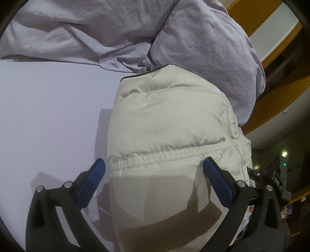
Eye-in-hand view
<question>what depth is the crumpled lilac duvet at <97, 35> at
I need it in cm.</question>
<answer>Maybe 19.7 centimeters.</answer>
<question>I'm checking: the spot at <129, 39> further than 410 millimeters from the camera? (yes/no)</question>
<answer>no</answer>
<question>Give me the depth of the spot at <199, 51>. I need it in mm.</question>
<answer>The spot at <199, 51> sits about 248 millimeters away.</answer>
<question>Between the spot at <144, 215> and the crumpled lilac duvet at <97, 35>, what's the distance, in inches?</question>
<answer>13.3 inches or so.</answer>
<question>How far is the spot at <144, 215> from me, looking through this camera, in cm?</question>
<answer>That's 7.9 centimeters.</answer>
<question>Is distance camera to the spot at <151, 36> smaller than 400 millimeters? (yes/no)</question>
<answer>yes</answer>
